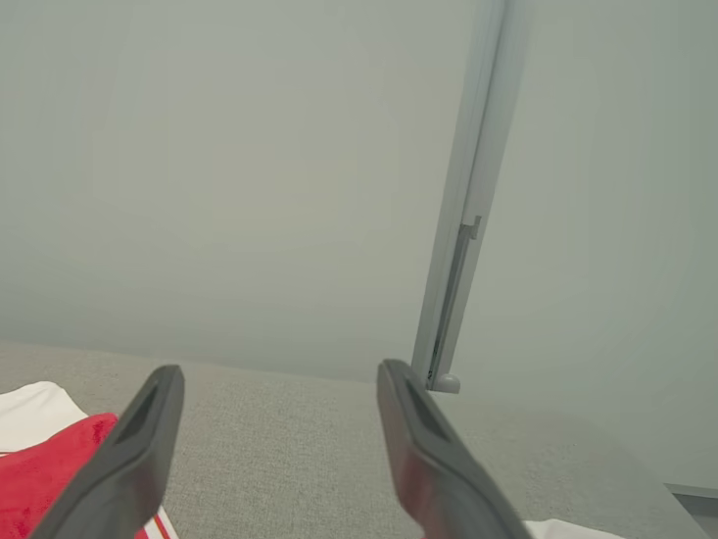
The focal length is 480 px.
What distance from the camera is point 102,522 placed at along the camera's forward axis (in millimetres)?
61

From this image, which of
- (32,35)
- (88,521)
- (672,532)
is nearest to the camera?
(88,521)

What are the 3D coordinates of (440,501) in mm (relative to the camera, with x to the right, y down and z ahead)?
(13, 37, 75)

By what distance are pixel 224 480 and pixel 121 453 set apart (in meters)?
0.278

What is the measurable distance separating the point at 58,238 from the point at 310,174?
423mm

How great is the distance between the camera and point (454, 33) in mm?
719

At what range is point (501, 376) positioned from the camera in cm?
83.4

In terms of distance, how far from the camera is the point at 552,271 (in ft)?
2.605

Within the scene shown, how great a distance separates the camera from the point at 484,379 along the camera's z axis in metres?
0.833

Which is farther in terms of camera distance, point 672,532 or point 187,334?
point 187,334

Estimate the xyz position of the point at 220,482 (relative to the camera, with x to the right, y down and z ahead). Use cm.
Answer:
(-9.6, 15.0, 31.5)

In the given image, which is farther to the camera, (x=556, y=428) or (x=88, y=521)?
(x=556, y=428)

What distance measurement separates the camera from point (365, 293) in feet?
2.592

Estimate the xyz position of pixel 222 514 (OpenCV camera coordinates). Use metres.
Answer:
(-0.087, 0.159, 0.286)

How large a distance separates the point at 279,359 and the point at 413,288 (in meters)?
0.250

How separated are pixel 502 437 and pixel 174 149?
59.5 centimetres

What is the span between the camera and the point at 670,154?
2.509ft

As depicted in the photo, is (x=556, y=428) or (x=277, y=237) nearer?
(x=556, y=428)

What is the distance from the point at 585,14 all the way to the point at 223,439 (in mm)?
707

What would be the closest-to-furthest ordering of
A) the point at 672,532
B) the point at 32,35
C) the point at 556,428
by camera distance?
the point at 672,532 → the point at 556,428 → the point at 32,35

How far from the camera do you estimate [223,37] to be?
69.0 cm

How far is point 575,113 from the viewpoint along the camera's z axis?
747 mm

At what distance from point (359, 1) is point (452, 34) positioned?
13.1 centimetres
